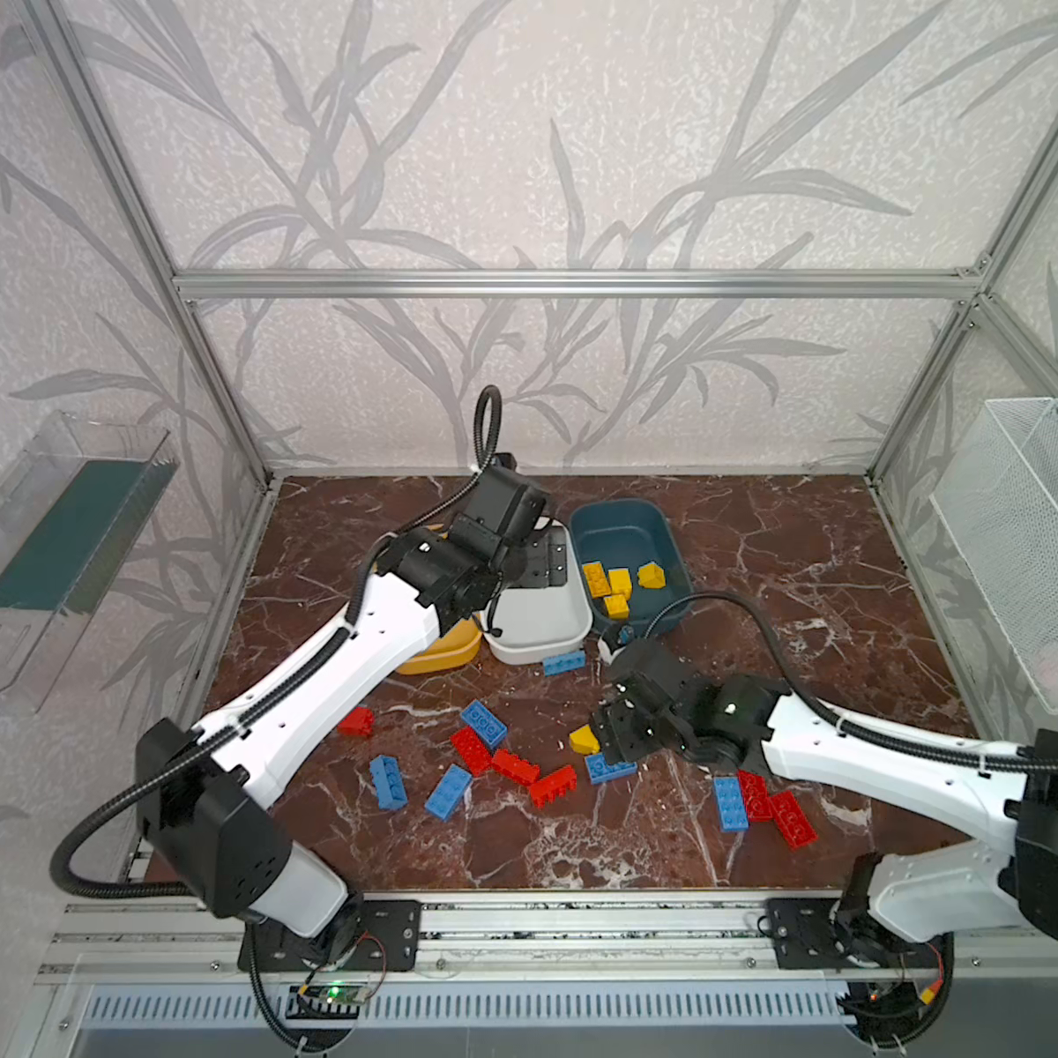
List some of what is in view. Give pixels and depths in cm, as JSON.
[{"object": "blue brick right group", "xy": [730, 800], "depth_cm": 83.9}, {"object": "red brick", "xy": [552, 788], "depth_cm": 83.9}, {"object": "green circuit board", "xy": [339, 1000], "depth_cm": 71.2}, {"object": "red brick", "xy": [795, 827], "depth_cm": 81.3}, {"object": "right base wiring", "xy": [901, 1008], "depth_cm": 71.7}]
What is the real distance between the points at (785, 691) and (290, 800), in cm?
65.1
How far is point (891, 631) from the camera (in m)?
1.016
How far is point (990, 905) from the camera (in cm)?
50.4
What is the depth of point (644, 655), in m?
0.626
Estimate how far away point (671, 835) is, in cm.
82.7
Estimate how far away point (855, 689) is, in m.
0.956
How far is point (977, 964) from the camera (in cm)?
73.1
